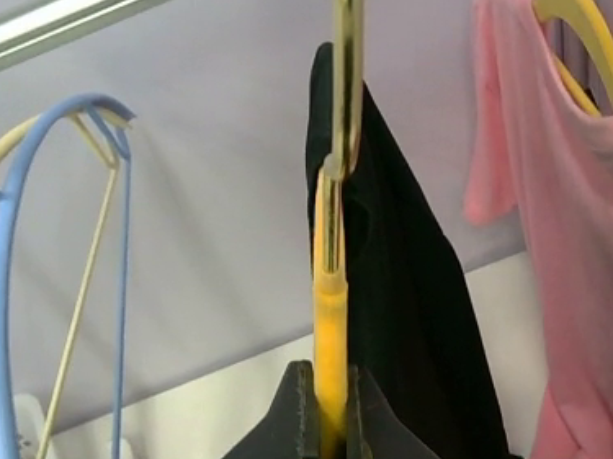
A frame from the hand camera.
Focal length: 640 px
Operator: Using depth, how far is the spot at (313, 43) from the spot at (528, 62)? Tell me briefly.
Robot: I'd say 20.8 centimeters.
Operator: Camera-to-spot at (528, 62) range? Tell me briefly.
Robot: The spot at (528, 62) sits about 41.6 centimeters away.
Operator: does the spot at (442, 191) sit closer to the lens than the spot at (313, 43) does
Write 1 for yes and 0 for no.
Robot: 0
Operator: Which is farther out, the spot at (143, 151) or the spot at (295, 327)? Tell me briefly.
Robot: The spot at (295, 327) is the farther one.
